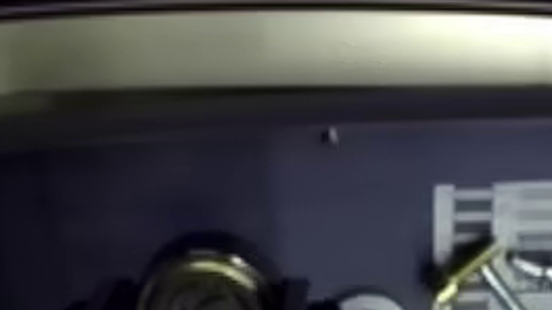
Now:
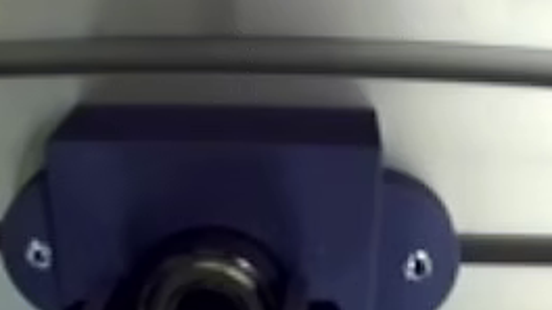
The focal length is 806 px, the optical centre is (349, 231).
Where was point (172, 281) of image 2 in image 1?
moved
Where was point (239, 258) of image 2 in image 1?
moved
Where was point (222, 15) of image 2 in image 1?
out of view
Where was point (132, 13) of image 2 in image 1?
out of view
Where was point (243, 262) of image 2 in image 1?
moved
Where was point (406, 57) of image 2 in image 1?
out of view
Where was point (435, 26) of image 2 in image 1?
out of view
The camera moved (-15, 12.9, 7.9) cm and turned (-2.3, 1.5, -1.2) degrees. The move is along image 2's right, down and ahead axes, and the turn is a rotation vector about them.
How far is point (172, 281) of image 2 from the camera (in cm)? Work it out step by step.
Match in image 1: it moved, so can't triangulate
Estimated depth ≈ 17.1 cm
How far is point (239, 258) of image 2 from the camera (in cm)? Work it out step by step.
Match in image 1: it moved, so can't triangulate
Estimated depth ≈ 17.2 cm
